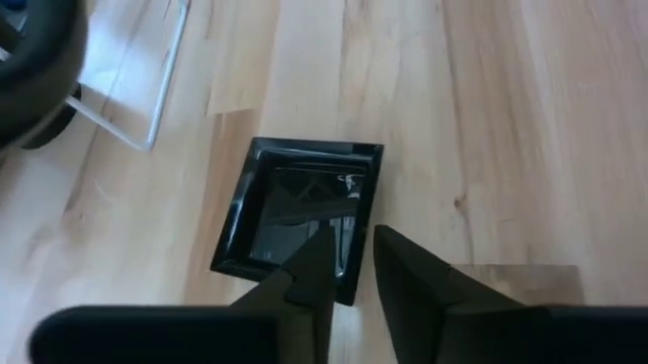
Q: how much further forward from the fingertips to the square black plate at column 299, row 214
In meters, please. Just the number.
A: 0.028
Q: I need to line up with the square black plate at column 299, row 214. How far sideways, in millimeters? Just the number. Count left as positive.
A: 21
